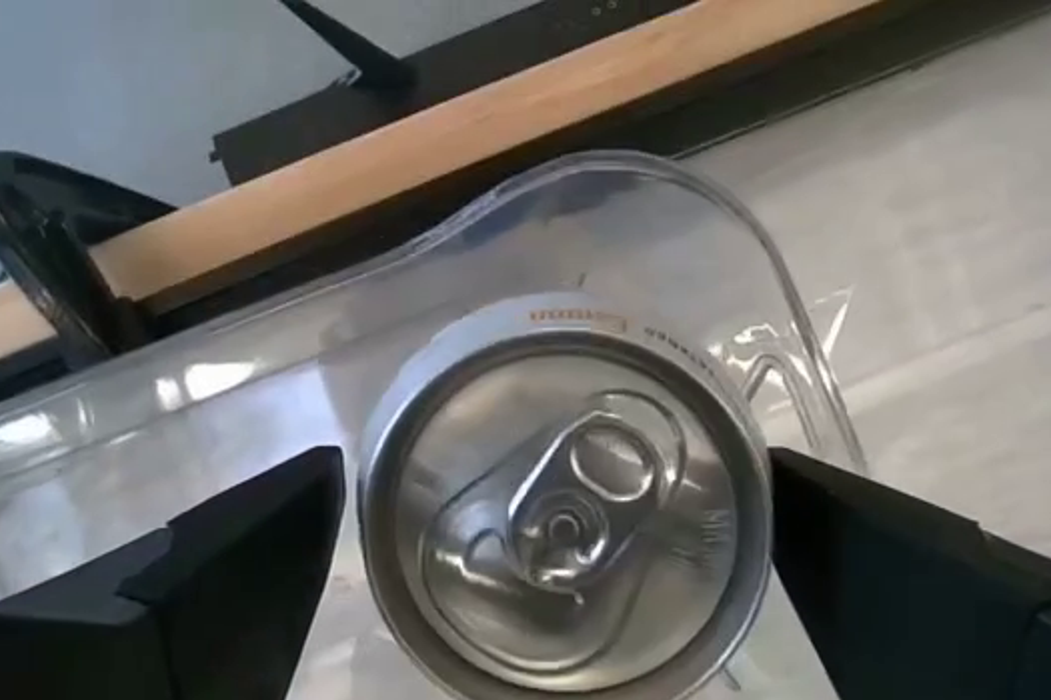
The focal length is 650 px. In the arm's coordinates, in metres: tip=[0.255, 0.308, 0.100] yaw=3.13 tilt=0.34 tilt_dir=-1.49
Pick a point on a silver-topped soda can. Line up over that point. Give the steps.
Silver-topped soda can: pixel (567, 509)
Where the gripper would land: (559, 479)
Gap right in the image ≈ 0.000 m
Gap up in the image ≈ -0.001 m
Image right, in the arm's axes = (cos(yaw), sin(yaw)) = (cos(3.13), sin(3.13)) = (-1.000, 0.012)
Image up, in the arm's axes = (-sin(yaw), cos(yaw)) = (-0.012, -1.000)
Move = gap right × image right + gap up × image up = 0.000 × (-1.000, 0.012) + (-0.001) × (-0.012, -1.000) = (0.000, 0.001) m
Target = tip + move = (0.255, 0.308) + (0.000, 0.001) = (0.255, 0.309) m
Distance to move = √(0.000² + 0.001²) = 0.001 m
Lined up to begin with (within 0.02 m)? 0.001 < 0.02, so yes
